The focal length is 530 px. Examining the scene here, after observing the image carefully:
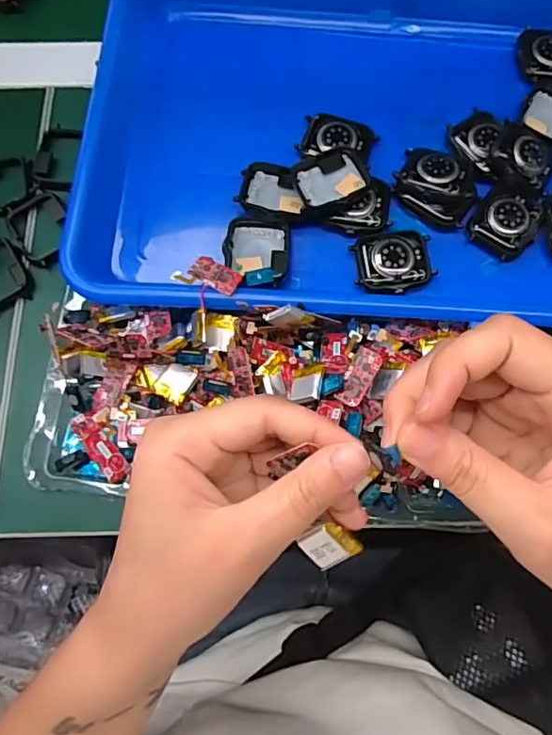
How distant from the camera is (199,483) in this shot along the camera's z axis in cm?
19.3

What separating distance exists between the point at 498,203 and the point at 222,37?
0.21 m

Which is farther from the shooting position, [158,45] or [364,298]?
[158,45]

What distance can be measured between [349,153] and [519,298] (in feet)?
0.43

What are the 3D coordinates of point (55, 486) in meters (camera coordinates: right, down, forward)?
(-0.117, 0.062, 0.299)

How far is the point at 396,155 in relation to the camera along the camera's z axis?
12.39 inches

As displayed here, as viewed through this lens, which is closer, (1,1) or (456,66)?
(456,66)

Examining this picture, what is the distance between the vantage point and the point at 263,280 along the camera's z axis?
284mm

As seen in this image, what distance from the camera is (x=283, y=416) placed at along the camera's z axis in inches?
7.71

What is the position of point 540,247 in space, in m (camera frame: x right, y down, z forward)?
(0.160, -0.073, 0.304)

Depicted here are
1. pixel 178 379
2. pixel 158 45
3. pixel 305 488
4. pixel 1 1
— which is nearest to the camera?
pixel 305 488

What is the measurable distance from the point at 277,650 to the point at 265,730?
11.1 cm

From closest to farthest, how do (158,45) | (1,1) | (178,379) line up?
(178,379), (158,45), (1,1)

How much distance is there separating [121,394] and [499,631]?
30.3 cm

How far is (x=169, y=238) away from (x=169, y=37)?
131mm

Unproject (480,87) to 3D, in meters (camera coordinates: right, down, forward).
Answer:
(0.136, -0.186, 0.327)

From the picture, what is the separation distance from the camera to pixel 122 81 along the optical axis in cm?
31.9

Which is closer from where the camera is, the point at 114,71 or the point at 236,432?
the point at 236,432

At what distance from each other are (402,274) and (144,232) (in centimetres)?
16.1

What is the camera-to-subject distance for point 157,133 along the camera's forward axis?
13.23 inches

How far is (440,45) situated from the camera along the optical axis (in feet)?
1.13

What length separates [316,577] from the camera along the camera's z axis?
1.483 ft

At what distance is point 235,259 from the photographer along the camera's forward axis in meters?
0.31
